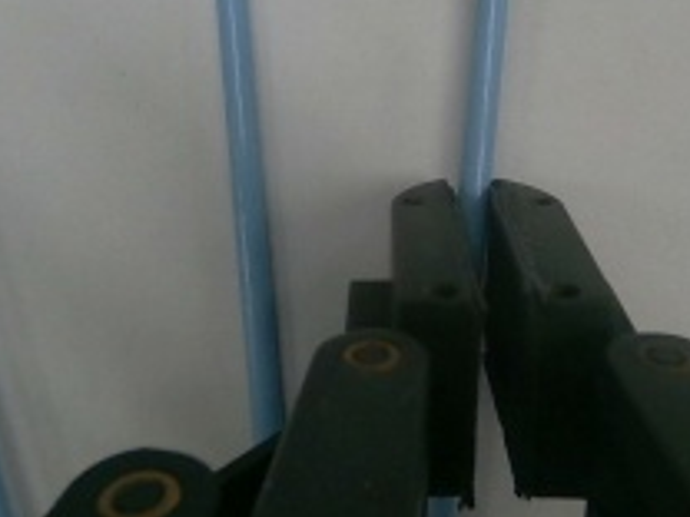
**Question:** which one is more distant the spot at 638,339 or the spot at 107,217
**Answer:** The farther one is the spot at 107,217.

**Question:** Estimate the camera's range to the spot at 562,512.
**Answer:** Somewhere near 11.1cm.

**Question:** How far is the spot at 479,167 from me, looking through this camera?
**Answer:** Depth: 10.7cm.

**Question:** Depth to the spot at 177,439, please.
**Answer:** It's 11.6cm away.

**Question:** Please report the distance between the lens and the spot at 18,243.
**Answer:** Somewhere near 11.6cm.

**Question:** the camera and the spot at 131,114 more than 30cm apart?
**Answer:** No.

